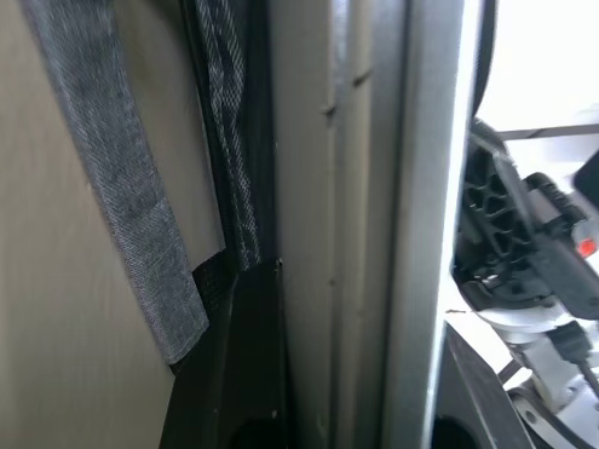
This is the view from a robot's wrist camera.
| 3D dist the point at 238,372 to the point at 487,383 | 4 cm |
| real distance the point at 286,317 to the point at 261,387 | 1 cm |
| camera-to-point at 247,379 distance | 6 cm |
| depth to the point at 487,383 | 7 cm |
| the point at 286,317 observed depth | 7 cm |
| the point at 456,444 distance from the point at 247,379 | 3 cm |
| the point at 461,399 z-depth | 7 cm |
